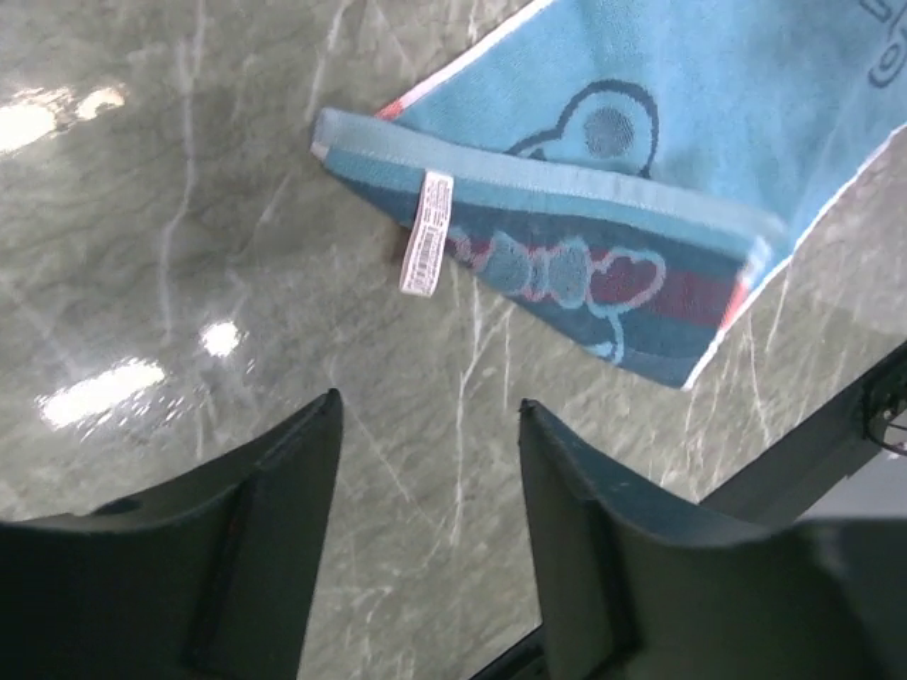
Question: What's the depth of the towel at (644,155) in this frame?
Answer: Roughly 31.4 cm.

Question: From the fingertips, how far forward (along the gripper axis) is the white label?
Answer: 9.9 cm forward.

Question: Is the target, the towel, left or right of where the fingers are?
Answer: Should be right.

Question: Which side of the fingers is the white label on, and how far over?
Answer: From here, 0.8 cm left.

